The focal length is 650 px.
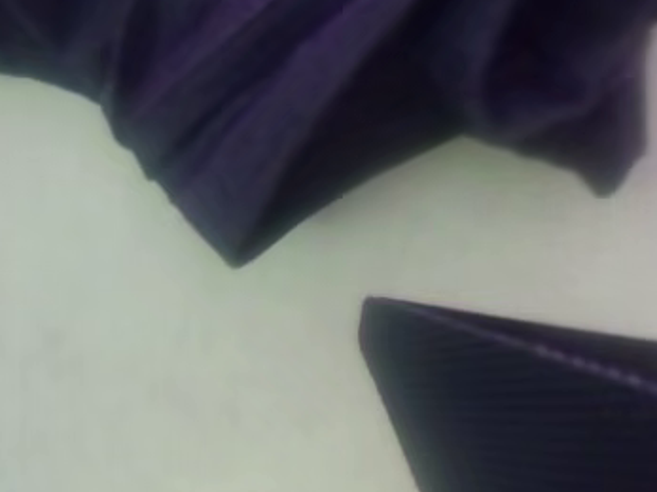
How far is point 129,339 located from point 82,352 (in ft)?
0.09

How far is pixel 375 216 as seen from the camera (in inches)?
7.29

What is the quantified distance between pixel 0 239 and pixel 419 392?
208mm

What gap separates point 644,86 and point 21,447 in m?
0.31

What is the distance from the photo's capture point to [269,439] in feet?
0.76

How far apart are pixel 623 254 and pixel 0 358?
258 millimetres

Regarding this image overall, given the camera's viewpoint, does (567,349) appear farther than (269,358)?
No

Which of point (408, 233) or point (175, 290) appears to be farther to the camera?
point (175, 290)

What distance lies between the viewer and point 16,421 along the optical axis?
0.943 ft

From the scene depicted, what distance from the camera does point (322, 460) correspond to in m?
0.23

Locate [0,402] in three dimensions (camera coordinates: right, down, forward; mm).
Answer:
(-155, 82, 286)

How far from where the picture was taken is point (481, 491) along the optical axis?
83 mm

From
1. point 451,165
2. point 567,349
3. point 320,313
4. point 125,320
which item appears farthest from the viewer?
point 125,320

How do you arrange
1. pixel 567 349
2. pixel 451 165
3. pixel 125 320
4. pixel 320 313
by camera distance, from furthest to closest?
pixel 125 320
pixel 320 313
pixel 451 165
pixel 567 349

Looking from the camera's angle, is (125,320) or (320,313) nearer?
(320,313)

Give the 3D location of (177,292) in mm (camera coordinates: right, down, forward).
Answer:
(-51, 16, 219)

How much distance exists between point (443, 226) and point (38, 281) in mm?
161

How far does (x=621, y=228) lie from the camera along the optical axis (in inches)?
6.46

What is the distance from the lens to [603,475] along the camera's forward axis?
6.1cm

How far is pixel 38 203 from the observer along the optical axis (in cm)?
22.8

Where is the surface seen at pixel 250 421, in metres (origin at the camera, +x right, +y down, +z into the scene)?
(-0.026, 0.064, 0.230)

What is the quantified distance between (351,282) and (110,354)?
0.11 m

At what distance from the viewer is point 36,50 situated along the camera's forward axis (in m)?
0.19
